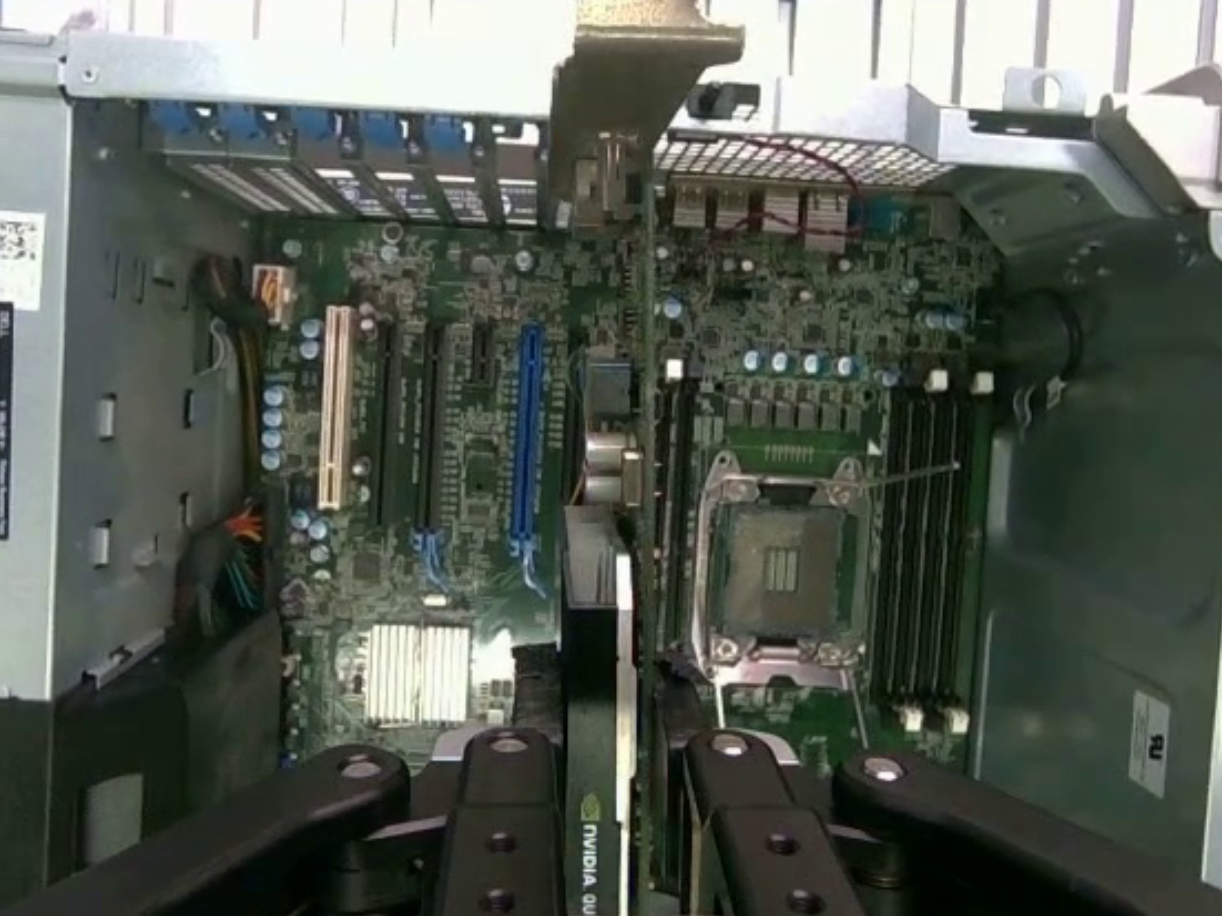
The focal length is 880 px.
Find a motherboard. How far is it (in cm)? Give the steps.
Location: (757, 384)
Opposite edges: (267, 470), (983, 485)
Span in the image = sqrt((983 - 267)^2 + (485 - 470)^2) = 716 px
Real span: about 31.4 cm
Depth = focal length * real span / span in the image = 880 * 31.4 / 716 = 38.6 cm
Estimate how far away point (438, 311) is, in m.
0.379
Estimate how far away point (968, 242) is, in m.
0.385
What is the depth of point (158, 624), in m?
0.301
